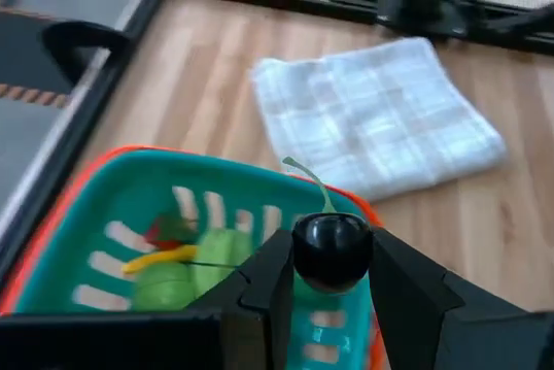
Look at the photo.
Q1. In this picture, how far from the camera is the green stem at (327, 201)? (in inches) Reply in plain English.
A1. In this image, the depth of the green stem at (327, 201) is roughly 9.7 in.

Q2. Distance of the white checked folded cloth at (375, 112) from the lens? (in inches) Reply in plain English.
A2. The camera is separated from the white checked folded cloth at (375, 112) by 15.1 in.

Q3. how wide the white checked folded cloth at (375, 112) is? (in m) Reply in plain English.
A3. Edge to edge, the white checked folded cloth at (375, 112) spans 0.246 m.

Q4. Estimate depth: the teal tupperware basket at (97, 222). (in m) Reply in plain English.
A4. The teal tupperware basket at (97, 222) lies at roughly 0.255 m from the camera.

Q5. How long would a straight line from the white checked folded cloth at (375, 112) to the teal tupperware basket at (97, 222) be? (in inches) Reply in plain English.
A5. As the crow flies, the white checked folded cloth at (375, 112) to the teal tupperware basket at (97, 222) is 11.7 in.

